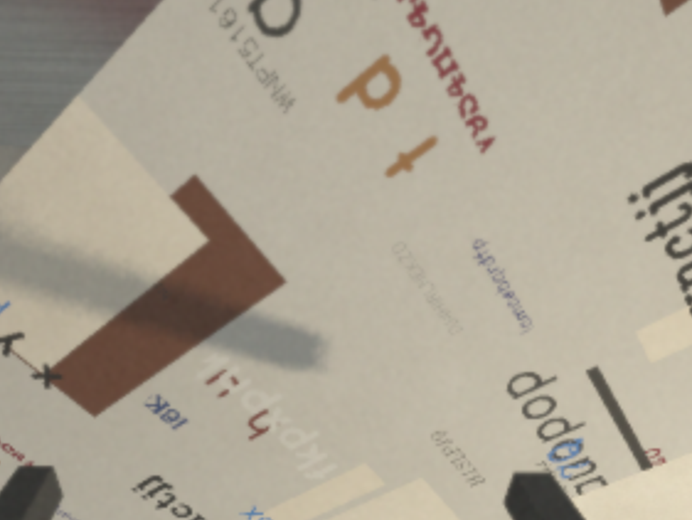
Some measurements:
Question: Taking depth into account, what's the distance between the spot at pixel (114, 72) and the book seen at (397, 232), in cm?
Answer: Close to 6.0 cm.

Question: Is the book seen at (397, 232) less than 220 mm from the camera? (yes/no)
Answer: yes

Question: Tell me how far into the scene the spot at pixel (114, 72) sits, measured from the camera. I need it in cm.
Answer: The depth is 8.2 cm.

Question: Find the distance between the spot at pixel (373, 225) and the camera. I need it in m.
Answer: Close to 0.098 m.

